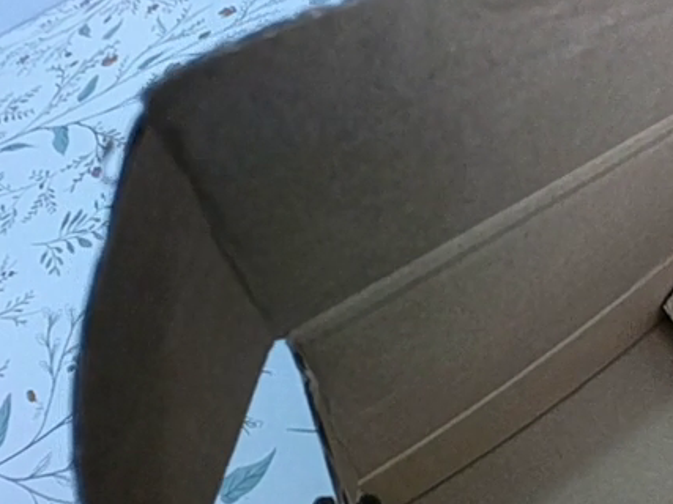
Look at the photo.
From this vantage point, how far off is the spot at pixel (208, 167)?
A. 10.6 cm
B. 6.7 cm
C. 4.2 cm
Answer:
B
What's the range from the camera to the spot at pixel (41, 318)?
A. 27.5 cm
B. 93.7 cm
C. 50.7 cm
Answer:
A
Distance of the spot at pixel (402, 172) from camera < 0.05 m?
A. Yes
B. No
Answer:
B
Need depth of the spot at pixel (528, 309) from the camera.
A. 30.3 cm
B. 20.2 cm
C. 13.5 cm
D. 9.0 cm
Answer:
C
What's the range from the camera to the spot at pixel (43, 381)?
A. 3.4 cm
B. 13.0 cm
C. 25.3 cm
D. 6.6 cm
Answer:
C
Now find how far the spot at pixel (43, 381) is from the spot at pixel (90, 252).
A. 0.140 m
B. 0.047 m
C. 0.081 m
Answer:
C
